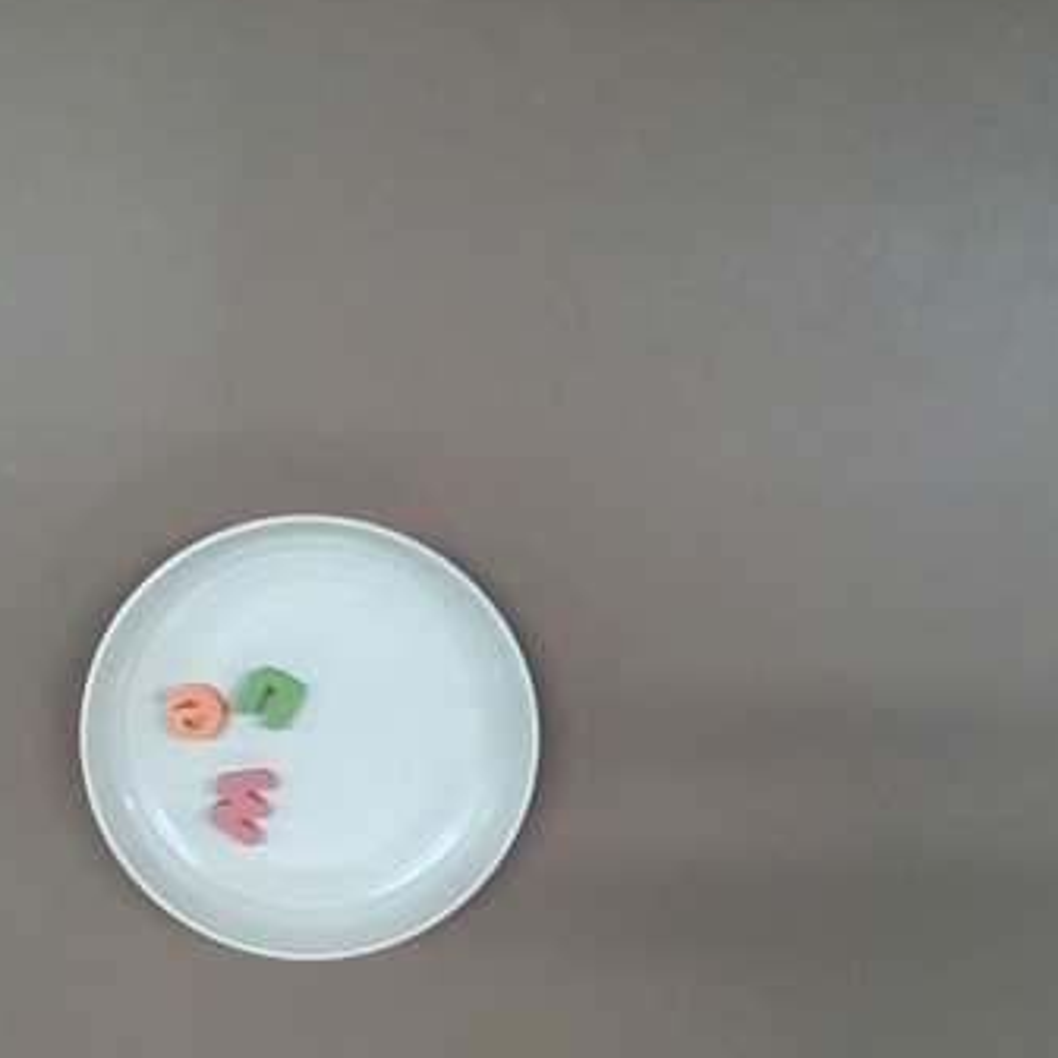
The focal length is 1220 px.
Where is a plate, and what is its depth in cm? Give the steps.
Pixel: (392, 804)
Edge pixels: (80, 738), (536, 738)
Size in the image = 536 - 80 = 456 px
Actual size: about 19.8 cm
Distance from the camera = focal length * actual size / size in the image = 1220 * 19.8 / 456 = 53.0 cm
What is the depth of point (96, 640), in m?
0.542
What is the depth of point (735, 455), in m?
0.527
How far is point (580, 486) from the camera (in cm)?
52.9
